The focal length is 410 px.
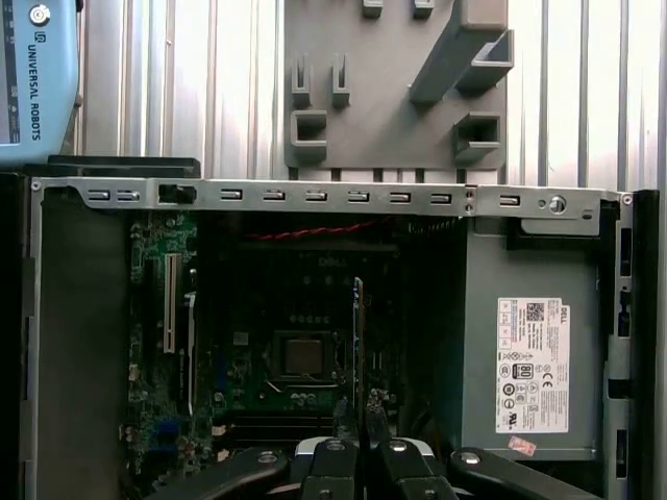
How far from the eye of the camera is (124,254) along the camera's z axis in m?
0.36

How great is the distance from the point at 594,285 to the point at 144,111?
386 millimetres

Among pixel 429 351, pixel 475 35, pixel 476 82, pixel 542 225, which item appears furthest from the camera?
pixel 476 82

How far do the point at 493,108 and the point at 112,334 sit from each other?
1.295ft

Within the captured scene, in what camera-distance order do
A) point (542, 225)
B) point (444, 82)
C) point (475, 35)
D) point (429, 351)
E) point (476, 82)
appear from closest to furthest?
point (542, 225), point (475, 35), point (429, 351), point (444, 82), point (476, 82)

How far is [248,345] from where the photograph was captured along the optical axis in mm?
369

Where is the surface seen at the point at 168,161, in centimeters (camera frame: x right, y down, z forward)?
(-9.9, -5.7, 25.0)

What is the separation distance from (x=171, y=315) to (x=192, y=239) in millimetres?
69

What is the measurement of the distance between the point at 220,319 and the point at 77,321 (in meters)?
0.11

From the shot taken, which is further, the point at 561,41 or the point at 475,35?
the point at 561,41

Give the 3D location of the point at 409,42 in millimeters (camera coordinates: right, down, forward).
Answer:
(71, -198, 381)

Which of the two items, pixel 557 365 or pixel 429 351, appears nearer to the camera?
pixel 557 365

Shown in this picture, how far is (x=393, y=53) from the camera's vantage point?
381 mm

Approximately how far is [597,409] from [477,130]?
242mm

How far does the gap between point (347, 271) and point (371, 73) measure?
0.18 m

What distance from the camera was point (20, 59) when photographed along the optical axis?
33.8 cm

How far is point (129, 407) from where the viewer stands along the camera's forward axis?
0.36 meters

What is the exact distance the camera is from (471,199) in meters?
0.22

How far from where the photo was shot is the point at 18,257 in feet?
0.70

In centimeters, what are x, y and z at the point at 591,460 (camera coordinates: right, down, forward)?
(15.1, 11.9, 23.7)

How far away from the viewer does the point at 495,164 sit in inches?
15.21

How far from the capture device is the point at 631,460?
0.23 m

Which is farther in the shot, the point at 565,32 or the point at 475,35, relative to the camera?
the point at 565,32
